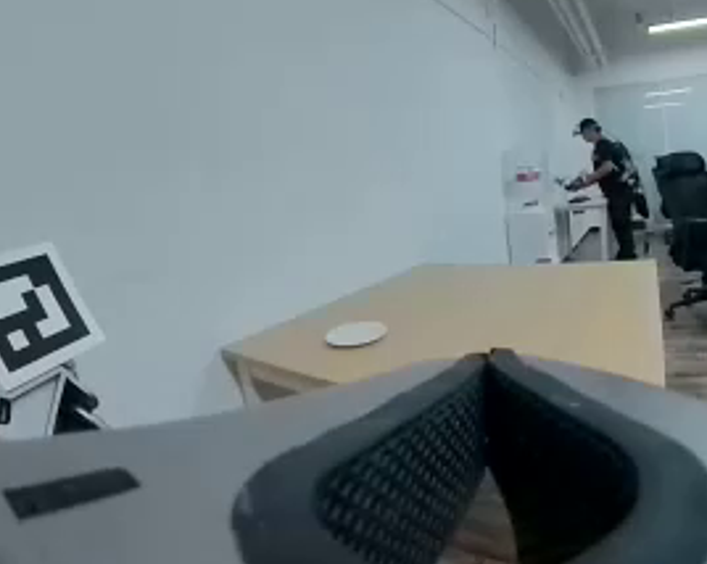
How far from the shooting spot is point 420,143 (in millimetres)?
1705

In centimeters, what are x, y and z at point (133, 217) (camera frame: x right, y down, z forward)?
(-48.1, -11.5, 87.8)

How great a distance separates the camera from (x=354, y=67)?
4.398 feet

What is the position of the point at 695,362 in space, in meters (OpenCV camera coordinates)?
(1.649, 0.538, 1.600)

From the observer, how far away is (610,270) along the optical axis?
117.1cm

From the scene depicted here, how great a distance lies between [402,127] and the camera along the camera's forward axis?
158.4cm

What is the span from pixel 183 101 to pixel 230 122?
0.459 ft

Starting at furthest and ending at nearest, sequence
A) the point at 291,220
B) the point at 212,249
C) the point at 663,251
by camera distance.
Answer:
1. the point at 663,251
2. the point at 291,220
3. the point at 212,249

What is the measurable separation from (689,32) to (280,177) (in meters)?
5.55

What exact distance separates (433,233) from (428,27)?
1.02 m

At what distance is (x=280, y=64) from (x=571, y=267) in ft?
3.89

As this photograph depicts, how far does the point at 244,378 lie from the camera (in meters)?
1.07

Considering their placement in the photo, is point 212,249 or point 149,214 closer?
point 149,214

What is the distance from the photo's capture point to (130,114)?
2.732ft

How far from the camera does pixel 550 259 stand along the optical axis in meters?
2.42

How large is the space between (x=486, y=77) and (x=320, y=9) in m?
1.49

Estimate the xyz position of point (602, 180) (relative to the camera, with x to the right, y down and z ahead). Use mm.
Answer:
(2215, -831, 3039)

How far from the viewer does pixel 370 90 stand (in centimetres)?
141.5

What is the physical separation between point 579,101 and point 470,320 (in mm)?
4962

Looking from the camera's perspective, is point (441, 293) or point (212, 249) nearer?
point (212, 249)

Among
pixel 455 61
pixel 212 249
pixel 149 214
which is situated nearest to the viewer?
pixel 149 214

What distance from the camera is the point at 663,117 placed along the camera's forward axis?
3770 mm

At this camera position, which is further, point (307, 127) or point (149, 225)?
point (307, 127)
